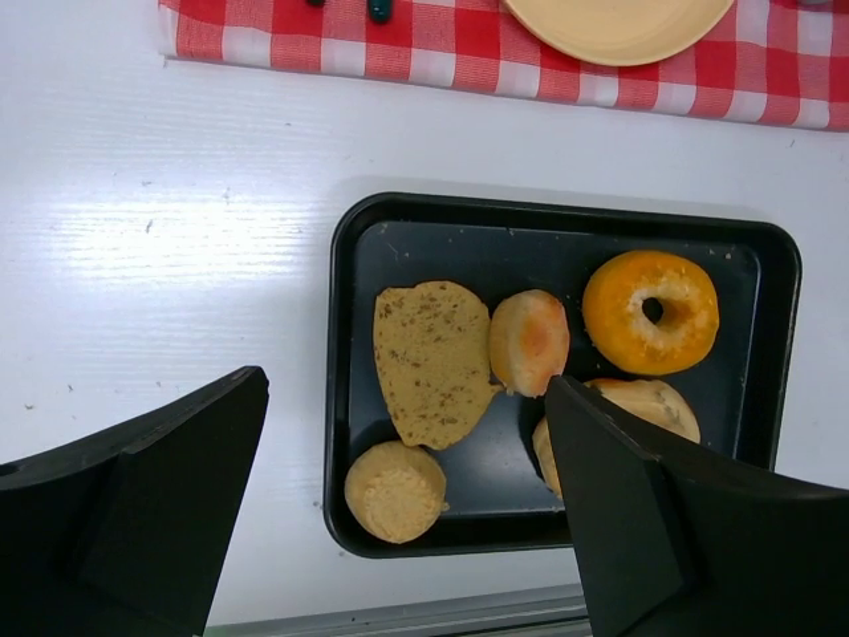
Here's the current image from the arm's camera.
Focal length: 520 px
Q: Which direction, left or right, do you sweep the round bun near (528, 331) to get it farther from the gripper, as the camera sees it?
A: right
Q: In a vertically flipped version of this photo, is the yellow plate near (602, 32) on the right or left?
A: right
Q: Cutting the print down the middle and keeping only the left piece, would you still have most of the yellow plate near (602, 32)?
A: no
